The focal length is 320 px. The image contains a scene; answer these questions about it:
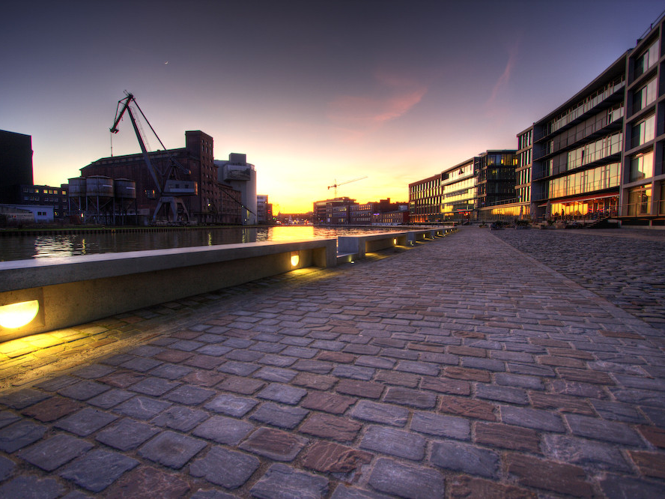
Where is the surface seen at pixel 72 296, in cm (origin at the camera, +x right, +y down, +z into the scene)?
(-295, 53, 366)

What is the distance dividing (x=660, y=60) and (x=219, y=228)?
244 feet

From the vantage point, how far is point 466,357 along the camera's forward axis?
2.92 metres

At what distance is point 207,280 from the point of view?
5474 mm

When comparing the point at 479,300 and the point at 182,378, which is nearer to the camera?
the point at 182,378

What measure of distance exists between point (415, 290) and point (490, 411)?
3.87 metres

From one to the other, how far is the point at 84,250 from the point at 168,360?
21.6 m

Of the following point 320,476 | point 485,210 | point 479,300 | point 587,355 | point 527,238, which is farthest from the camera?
point 485,210

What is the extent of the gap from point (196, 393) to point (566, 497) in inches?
87.7

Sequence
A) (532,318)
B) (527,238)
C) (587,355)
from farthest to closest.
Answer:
1. (527,238)
2. (532,318)
3. (587,355)

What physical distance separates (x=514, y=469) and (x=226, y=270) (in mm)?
5173

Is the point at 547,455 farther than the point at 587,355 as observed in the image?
No

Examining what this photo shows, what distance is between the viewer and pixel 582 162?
125 feet

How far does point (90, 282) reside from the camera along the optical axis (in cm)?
385

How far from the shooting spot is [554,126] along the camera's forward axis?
148 feet

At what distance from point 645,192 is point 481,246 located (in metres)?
22.9

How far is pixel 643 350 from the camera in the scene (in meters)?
3.00

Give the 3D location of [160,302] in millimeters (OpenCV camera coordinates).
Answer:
(-2508, 771, 4701)

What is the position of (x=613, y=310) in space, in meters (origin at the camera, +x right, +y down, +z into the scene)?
(3.81, 0.83, 4.30)

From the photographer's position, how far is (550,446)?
1.73 metres

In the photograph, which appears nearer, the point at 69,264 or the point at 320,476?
the point at 320,476

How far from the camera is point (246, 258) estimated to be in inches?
249

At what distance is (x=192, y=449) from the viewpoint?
176 centimetres
